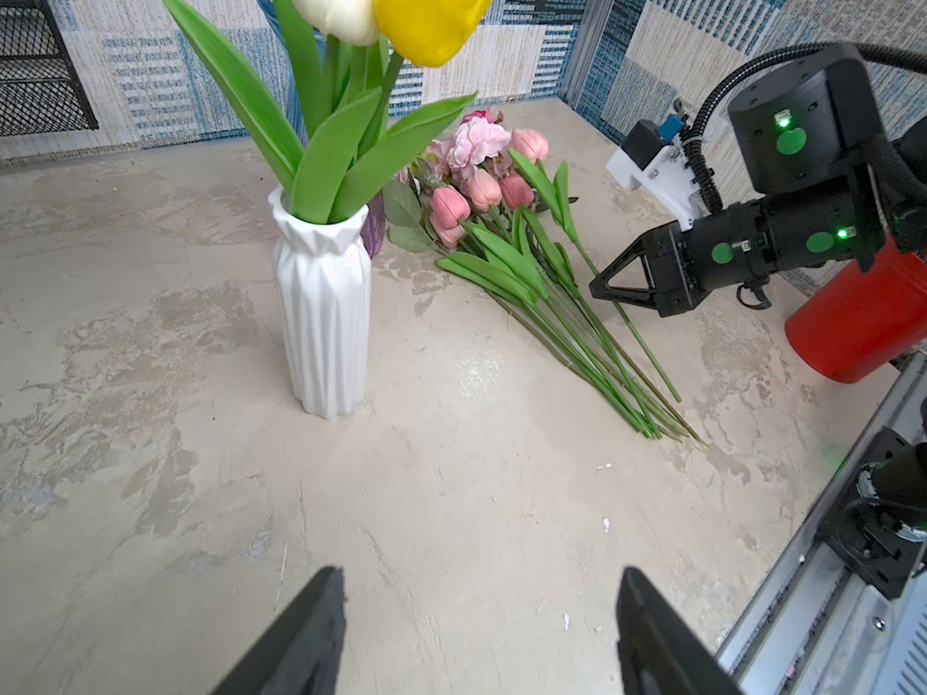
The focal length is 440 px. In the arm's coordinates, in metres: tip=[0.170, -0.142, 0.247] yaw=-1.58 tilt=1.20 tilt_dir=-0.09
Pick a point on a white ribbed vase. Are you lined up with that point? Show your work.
White ribbed vase: pixel (324, 316)
Where the gripper would land if it went straight down: (406, 693)
Gap right in the image ≈ -0.080 m
Gap up in the image ≈ 0.167 m
Image right, in the arm's axes = (cos(yaw), sin(yaw)) = (cos(-1.58), sin(-1.58)) = (-0.009, -1.000)
Image up, in the arm's axes = (-sin(yaw), cos(yaw)) = (1.000, -0.009)
Move = gap right × image right + gap up × image up = -0.080 × (-0.009, -1.000) + 0.167 × (1.000, -0.009) = (0.168, 0.078) m
New position = tip + move = (0.170, -0.142) + (0.168, 0.078) = (0.338, -0.064) m
Length of the move = √(0.168² + 0.078²) = 0.185 m
Lined up (within 0.02 m)? 0.185 ≥ 0.02, so no
